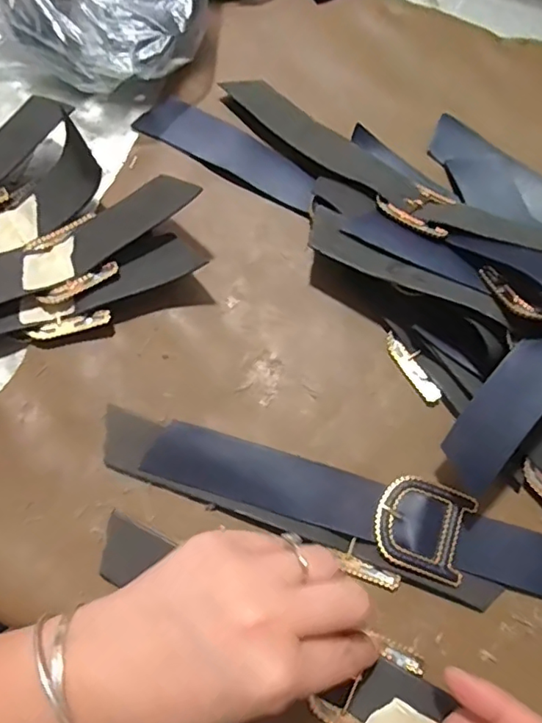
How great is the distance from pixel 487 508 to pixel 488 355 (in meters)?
0.082

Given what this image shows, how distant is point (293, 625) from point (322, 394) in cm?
13.7

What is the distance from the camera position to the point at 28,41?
338mm

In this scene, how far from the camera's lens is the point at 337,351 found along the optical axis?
0.315 meters

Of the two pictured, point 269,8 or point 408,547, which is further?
point 269,8

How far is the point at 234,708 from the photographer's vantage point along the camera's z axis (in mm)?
184

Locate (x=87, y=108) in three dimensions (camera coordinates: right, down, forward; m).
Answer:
(-0.117, -0.160, 0.363)

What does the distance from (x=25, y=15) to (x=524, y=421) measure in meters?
0.344

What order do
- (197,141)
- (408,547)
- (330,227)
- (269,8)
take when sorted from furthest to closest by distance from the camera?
(269,8)
(197,141)
(330,227)
(408,547)

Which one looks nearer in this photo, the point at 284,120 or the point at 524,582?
the point at 524,582

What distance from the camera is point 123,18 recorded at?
12.55 inches

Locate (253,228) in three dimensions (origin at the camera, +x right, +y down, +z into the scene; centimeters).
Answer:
(-1.1, -7.9, 33.5)

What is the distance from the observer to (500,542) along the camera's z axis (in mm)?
273

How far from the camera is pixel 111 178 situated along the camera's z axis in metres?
0.347

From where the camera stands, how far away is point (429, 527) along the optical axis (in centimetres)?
27.2

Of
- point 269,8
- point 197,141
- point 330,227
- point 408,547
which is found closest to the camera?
point 408,547

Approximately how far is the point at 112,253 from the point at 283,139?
13.6 cm

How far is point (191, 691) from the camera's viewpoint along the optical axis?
188 millimetres

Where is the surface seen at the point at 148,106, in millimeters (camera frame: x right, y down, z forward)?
(-78, -162, 364)

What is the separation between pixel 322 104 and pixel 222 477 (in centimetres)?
24.5

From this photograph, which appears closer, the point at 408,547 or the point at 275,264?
the point at 408,547

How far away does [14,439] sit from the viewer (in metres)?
0.294

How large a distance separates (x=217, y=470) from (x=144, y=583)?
3.08 inches
